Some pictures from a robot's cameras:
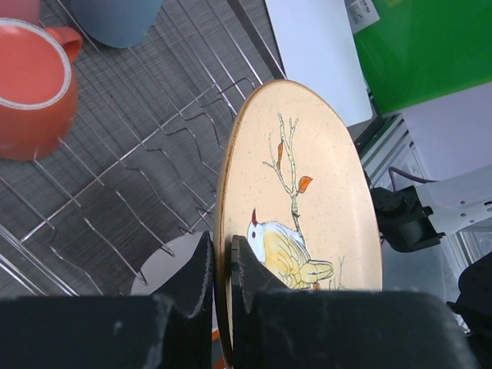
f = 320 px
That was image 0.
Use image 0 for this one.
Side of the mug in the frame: left.
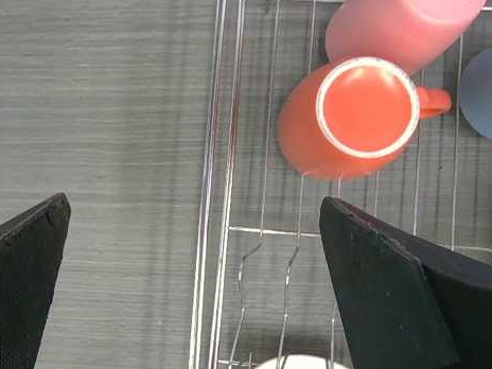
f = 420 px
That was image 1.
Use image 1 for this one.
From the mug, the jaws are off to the left as seen in the photo.
